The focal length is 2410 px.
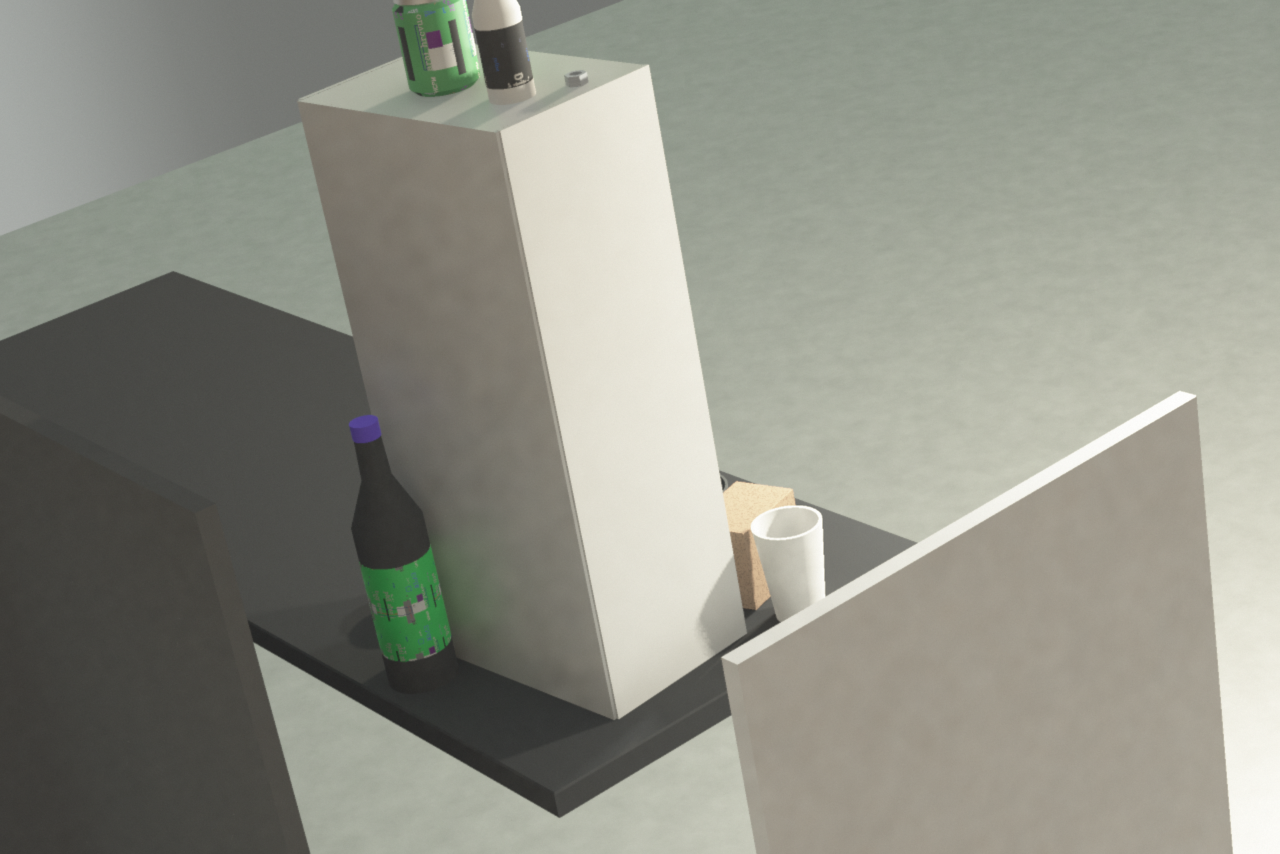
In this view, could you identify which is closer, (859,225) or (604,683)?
(604,683)

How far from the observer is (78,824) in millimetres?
2582

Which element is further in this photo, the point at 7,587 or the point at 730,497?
the point at 730,497

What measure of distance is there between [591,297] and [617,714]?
43.4 centimetres

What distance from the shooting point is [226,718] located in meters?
2.110

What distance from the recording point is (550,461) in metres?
2.316

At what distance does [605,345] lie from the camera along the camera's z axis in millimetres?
2309

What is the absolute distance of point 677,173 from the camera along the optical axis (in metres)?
6.355

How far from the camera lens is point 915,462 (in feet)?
15.001

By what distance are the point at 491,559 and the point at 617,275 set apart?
348 mm

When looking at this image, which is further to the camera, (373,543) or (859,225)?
(859,225)

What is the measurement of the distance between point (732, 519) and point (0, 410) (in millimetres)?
772

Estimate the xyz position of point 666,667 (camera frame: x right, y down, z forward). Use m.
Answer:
(0.027, 0.245, 2.457)

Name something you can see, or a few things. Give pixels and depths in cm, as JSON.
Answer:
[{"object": "cup", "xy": [791, 557], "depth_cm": 248.8}, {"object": "nut", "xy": [576, 78], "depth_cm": 225.0}]

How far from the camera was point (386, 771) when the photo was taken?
12.743 feet

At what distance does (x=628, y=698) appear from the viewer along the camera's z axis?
242.6 centimetres

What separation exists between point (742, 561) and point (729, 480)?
0.327 m

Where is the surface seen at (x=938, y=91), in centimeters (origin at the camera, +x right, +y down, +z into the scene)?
(81.9, -92.1, 661.3)
